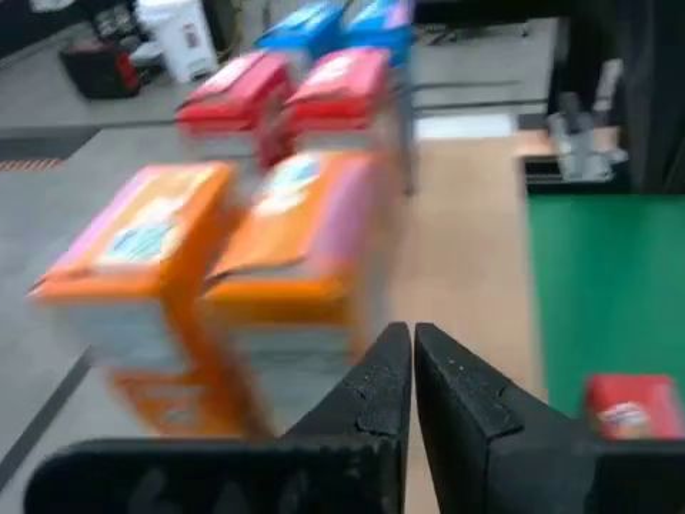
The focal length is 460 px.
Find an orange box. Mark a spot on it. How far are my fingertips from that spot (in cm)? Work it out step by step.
Where the fingertips would meet: at (412, 342), depth ≈ 11.0 cm
Orange box: at (294, 294), depth ≈ 12.7 cm
Forward = object depth - fingertip depth = 12.7 - 11.0 = 1.7 cm
Right of the fingertips ≈ -3.1 cm
Down from the fingertips ≈ -1.0 cm
Total distance = sqrt(forward^2 + right^2 + down^2) = sqrt(1.7^2 + (-3.1)^2 + (-1.0)^2) = 3.7 cm
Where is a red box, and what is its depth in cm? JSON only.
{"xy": [632, 406], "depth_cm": 23.7}
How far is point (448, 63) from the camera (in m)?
3.12
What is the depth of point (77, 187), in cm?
251.6
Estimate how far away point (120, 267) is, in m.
0.14
